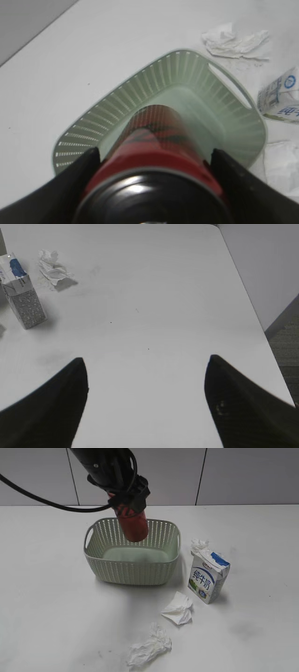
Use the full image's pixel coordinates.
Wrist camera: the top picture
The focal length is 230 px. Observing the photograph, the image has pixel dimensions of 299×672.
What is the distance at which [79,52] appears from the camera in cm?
37.3

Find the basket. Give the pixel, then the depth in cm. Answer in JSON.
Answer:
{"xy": [94, 126], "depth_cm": 27.6}

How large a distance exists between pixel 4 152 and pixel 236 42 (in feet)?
1.197

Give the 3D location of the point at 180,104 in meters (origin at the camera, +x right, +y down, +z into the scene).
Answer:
(0.042, 0.001, 0.310)

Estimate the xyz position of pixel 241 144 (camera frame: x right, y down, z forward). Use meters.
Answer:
(0.101, 0.043, 0.252)

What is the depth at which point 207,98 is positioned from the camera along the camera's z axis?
11.38 inches

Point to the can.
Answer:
(156, 135)

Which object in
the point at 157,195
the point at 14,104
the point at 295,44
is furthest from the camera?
the point at 14,104

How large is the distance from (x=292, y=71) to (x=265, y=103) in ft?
0.180

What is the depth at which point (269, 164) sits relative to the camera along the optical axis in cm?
26.6

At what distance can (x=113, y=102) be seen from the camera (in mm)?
275

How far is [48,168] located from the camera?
1.090 feet

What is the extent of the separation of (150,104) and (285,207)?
257 mm

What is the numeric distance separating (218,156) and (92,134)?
20.3cm

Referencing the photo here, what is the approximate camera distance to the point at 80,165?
9.8 centimetres

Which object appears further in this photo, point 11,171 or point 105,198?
point 11,171

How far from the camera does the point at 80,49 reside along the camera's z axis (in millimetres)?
374

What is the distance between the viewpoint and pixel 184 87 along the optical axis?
1.020ft
